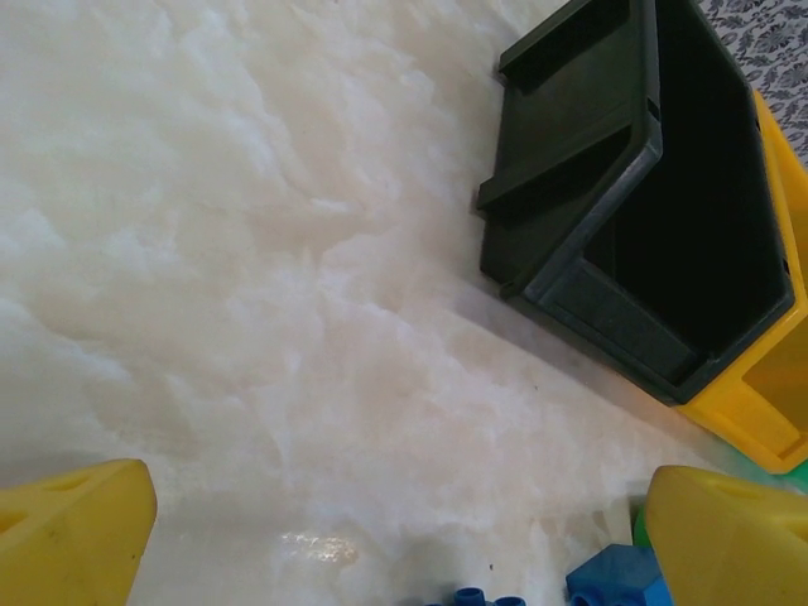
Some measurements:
<question>What planar move lines the claw up with the blue lego at x=624, y=575, no forward motion? In m, please. Leave out the unit. Positive means left and up.</question>
<answer>(-0.085, -0.101)</answer>
<question>How far must the jaws travel forward to reach the level of the black container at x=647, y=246? In m, please. Leave out the unit.</question>
<answer>0.186</answer>
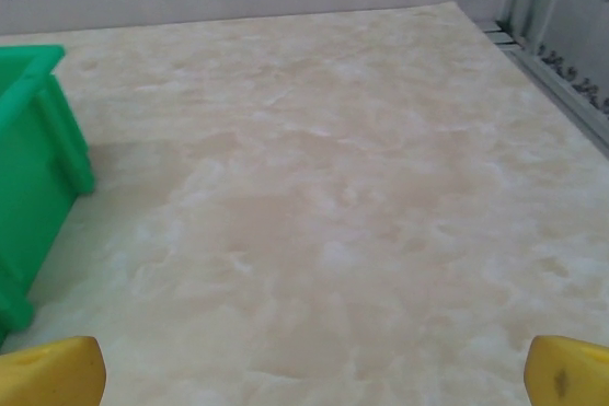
<question>How far must the jaws travel forward to reach the level of the green bin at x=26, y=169? In m, please. Leave out the unit.</question>
<answer>0.117</answer>
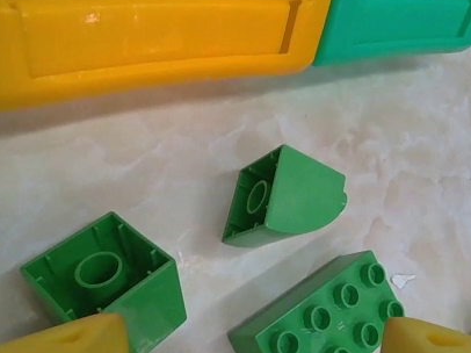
<question>How far must the jaws travel forward to reach the level of the green cube at x=108, y=267? In m, please. Leave out the unit.</question>
<answer>0.039</answer>
